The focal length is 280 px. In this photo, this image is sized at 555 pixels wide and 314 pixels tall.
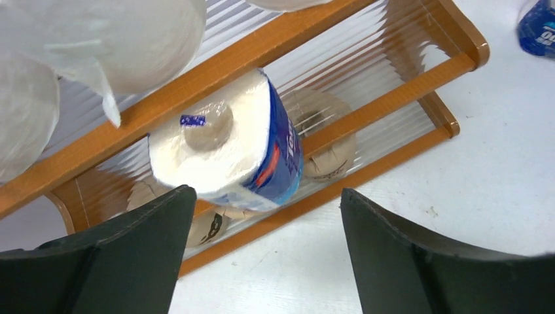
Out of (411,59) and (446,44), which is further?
(411,59)

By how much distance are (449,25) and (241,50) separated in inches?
9.06

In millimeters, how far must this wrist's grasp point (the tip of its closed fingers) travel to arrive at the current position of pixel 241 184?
48

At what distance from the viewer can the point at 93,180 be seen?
0.395 m

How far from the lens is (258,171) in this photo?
0.623 ft

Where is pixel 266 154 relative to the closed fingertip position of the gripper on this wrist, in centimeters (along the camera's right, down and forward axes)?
(-0.2, -2.1, 4.1)

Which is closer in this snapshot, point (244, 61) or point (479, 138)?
point (244, 61)

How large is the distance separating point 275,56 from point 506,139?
393mm

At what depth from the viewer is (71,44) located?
13.8 centimetres

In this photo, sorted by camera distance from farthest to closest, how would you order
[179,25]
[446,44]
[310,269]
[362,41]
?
[362,41]
[310,269]
[446,44]
[179,25]

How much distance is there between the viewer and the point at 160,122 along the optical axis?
0.645 feet

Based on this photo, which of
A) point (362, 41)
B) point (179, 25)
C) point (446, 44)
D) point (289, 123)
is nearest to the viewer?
point (179, 25)

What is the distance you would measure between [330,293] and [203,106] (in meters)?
0.337

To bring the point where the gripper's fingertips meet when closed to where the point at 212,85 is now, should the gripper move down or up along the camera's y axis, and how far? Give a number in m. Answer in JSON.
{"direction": "up", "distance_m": 0.066}

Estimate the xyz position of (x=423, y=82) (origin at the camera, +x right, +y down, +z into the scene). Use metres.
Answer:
(0.152, -0.081, 0.288)

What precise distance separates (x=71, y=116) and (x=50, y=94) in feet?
0.070

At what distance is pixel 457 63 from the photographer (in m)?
0.283

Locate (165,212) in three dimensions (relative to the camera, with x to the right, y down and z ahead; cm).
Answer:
(-4.4, 2.1, 11.2)

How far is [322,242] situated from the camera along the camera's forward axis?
43.0 cm

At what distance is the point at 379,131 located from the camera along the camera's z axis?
1.434 ft

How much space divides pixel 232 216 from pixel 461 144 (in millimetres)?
344

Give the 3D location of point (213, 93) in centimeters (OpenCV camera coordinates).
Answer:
(-4.7, -5.1, 21.2)

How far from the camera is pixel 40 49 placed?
137 millimetres

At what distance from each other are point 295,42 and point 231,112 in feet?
0.216

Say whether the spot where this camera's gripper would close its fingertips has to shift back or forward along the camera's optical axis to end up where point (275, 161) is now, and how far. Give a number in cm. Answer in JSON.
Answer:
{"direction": "forward", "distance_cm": 5.5}

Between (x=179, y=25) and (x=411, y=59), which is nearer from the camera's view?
(x=179, y=25)

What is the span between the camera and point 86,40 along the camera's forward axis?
0.454ft
